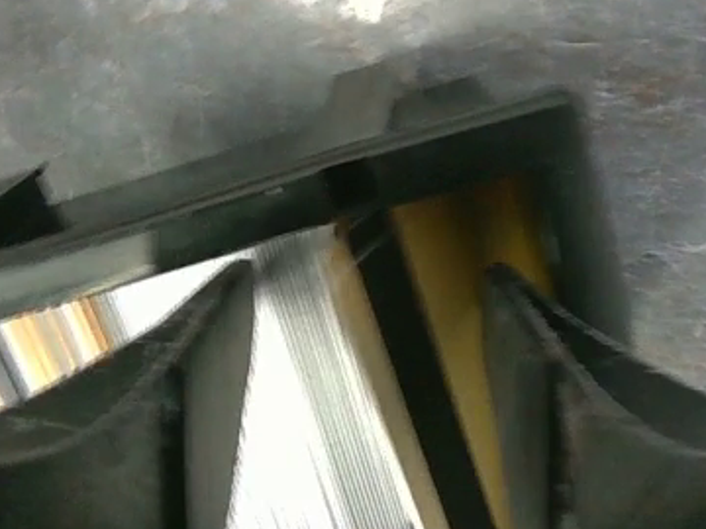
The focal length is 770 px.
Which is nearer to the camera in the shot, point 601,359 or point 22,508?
point 22,508

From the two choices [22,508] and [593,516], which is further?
[593,516]

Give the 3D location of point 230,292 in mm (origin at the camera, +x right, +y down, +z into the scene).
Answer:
(-20, 4, 128)

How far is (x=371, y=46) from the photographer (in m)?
0.187

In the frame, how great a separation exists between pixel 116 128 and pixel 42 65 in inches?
1.19

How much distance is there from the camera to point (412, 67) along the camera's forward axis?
0.186 m

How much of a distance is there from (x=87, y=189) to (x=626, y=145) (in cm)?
16.7

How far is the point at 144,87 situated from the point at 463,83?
9.6 cm

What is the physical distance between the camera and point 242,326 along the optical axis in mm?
131

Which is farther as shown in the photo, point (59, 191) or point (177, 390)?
point (59, 191)

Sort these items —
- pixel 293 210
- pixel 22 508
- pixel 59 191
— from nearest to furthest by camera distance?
1. pixel 22 508
2. pixel 293 210
3. pixel 59 191

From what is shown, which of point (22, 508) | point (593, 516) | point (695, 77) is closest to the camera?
point (22, 508)

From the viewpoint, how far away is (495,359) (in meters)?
0.131

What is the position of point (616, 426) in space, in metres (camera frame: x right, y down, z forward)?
(0.025, 0.015, 0.073)

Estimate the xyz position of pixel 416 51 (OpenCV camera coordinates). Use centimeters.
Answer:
(1.6, -5.2, 18.3)

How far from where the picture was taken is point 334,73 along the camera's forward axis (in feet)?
0.640

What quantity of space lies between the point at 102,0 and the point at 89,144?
1.85 inches

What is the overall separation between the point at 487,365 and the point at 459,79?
0.249 feet

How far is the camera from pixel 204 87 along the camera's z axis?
0.212 metres

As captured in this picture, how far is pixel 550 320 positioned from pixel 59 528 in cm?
7.2

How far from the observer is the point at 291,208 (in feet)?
0.417

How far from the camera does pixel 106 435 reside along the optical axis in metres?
0.074

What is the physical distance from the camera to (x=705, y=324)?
0.619ft
